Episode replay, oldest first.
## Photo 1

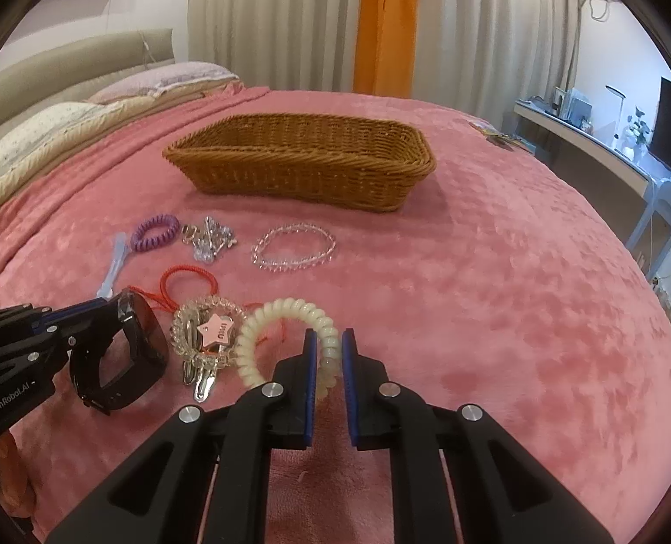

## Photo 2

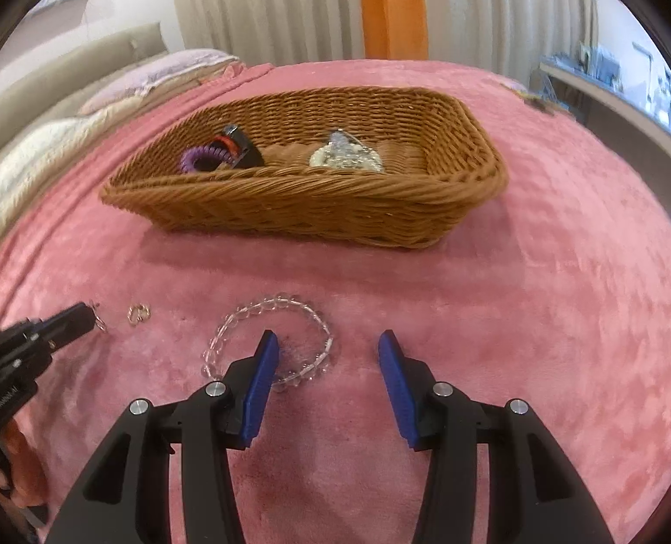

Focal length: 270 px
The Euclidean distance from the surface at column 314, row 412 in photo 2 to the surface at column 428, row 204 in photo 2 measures 9.8 centimeters.
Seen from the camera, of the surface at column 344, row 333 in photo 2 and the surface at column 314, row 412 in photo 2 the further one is the surface at column 344, row 333 in photo 2.
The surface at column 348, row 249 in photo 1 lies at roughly 21.2 centimeters from the camera.
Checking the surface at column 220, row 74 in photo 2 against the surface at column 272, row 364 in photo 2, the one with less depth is the surface at column 272, row 364 in photo 2.
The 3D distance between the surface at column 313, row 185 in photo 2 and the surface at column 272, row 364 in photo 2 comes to 7.6 centimeters.
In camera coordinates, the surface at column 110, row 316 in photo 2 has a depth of 14.2 centimeters.
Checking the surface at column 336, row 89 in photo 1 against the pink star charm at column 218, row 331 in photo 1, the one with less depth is the pink star charm at column 218, row 331 in photo 1.
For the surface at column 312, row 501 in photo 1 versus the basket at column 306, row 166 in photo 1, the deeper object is the basket at column 306, row 166 in photo 1.
